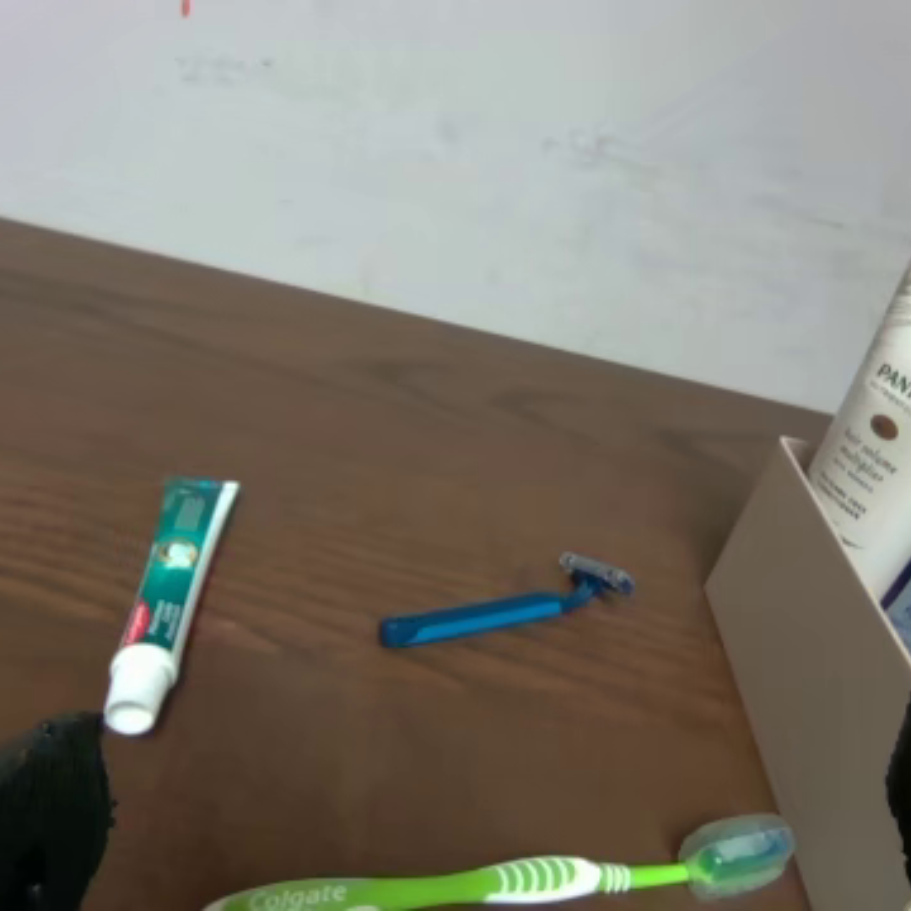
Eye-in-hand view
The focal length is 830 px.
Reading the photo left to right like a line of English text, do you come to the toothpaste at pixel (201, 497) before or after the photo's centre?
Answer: before
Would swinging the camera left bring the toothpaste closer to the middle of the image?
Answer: yes
